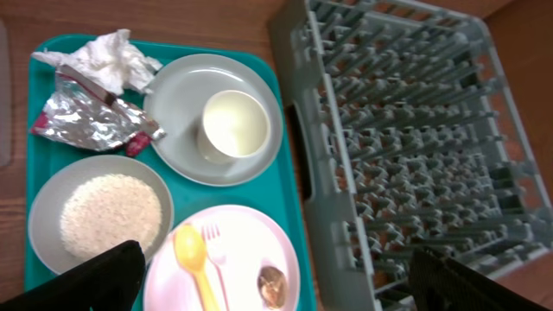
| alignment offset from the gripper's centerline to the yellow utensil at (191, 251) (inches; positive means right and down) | -3.9, 6.8 |
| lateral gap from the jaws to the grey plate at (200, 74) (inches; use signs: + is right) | -4.3 |
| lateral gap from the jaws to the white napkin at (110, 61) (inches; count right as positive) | -7.5 |
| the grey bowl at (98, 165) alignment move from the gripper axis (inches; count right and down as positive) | -7.3, 2.5 |
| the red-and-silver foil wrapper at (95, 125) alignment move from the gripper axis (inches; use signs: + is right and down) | -7.6, 1.1 |
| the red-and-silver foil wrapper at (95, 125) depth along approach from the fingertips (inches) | 8.2 |
